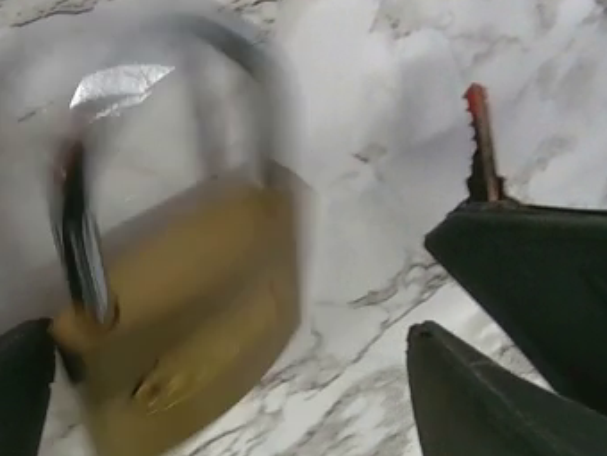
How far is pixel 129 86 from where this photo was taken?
0.469ft

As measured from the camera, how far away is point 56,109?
0.134 m

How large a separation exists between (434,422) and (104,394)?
0.062 metres

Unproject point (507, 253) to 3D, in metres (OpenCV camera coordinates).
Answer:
(0.048, 0.006, 0.169)

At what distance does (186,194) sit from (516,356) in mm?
216

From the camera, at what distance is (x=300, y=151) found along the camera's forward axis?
18.4cm

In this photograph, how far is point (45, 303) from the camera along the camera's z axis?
14.7cm

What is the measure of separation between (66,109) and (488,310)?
0.358ft

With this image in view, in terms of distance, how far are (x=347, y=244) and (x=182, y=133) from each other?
0.238ft

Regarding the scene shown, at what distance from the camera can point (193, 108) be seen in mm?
156

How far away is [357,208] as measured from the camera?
0.682ft

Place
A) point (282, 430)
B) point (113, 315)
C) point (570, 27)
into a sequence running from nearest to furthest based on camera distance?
point (113, 315) < point (282, 430) < point (570, 27)

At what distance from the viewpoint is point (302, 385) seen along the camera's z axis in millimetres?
221

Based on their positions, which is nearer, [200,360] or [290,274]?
[200,360]

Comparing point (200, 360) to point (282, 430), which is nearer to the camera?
point (200, 360)

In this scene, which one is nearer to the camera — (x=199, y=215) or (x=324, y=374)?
(x=199, y=215)

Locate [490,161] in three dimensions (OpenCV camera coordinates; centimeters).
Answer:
(4.6, -1.6, 17.7)

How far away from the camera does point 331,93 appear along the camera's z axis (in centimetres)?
18.4

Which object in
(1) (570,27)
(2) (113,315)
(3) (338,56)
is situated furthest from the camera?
(1) (570,27)

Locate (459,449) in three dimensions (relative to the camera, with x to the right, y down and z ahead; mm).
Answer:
(24, 35, 110)

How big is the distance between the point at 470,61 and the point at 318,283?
8.3 cm

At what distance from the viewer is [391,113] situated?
20.4cm
